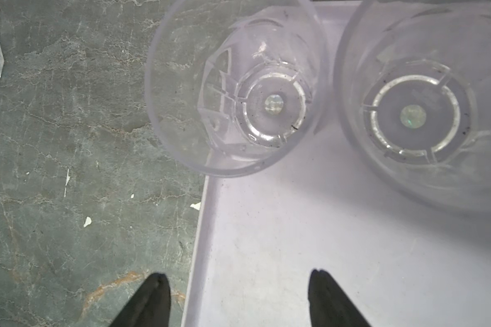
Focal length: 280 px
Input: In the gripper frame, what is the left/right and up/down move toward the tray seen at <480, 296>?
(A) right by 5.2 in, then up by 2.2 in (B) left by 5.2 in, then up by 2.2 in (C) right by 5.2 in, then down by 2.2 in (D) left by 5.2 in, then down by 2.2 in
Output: (C) right by 5.2 in, then down by 2.2 in
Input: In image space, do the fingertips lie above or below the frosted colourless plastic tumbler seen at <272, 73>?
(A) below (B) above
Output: (A) below
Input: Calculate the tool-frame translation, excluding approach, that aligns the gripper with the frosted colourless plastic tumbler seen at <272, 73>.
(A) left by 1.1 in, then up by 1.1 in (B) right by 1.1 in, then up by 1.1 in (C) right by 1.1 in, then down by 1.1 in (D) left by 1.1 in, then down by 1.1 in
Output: (B) right by 1.1 in, then up by 1.1 in
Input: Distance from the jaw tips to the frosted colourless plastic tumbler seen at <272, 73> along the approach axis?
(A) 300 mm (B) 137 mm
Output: (B) 137 mm
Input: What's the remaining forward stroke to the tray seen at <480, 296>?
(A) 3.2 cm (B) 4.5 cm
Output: (A) 3.2 cm
